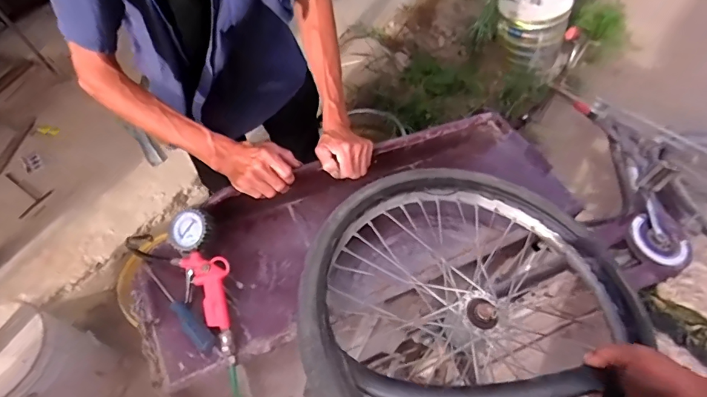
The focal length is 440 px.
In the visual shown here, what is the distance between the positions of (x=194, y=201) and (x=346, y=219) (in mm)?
1236

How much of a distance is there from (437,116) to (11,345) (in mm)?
1789

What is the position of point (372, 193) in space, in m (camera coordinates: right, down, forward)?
(0.034, -0.008, 0.797)

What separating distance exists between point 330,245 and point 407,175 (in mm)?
209

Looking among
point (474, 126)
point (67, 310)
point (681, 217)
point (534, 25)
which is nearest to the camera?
point (474, 126)

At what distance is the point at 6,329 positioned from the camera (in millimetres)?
1243

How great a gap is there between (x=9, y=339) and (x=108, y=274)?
384 mm

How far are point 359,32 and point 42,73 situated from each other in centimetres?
153.5

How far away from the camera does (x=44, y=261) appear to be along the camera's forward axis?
5.261 ft

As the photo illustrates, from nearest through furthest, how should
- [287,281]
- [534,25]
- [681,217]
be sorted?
1. [287,281]
2. [681,217]
3. [534,25]

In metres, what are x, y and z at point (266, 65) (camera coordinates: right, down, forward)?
(-0.230, -0.349, 1.159)

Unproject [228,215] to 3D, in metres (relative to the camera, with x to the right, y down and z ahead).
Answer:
(-0.225, 0.030, 0.793)

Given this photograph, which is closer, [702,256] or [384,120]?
[702,256]

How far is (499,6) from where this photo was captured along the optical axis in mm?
1972

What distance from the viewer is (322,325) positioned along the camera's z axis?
627 millimetres

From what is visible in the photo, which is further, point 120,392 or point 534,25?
point 534,25

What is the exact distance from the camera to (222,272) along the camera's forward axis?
70.0 cm

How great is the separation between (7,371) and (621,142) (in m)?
2.093

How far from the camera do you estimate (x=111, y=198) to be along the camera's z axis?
1765 mm

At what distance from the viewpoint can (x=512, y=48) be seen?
2105mm

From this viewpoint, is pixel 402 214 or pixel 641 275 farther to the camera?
pixel 641 275

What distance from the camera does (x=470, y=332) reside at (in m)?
0.679

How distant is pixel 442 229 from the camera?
877 mm
